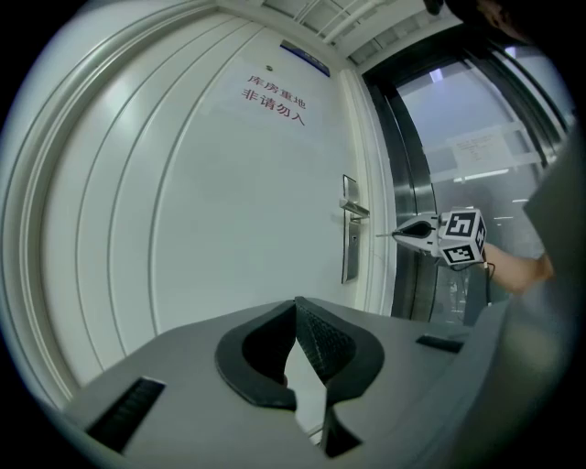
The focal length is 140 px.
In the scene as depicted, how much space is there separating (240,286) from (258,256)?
6.4cm

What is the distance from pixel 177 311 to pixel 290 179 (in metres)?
0.337

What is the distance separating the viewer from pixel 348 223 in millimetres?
399

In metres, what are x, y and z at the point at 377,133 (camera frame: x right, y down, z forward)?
(0.451, -0.552, 0.594)

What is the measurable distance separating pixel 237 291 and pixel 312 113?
21.17 inches

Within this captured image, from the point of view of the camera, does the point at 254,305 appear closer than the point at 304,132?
Yes

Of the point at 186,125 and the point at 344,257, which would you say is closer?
the point at 186,125

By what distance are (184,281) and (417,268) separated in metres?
0.898

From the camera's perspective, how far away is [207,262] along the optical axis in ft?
0.658

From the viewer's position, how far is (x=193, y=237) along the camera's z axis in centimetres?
19.1

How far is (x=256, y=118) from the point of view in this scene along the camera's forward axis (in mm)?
258

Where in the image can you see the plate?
(352, 240)

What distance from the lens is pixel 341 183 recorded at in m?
0.406

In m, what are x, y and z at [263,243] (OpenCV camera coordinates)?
(-0.062, 0.019, 0.257)

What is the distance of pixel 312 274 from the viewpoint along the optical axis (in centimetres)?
31.9

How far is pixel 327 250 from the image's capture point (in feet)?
1.155

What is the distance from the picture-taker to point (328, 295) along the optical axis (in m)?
0.344
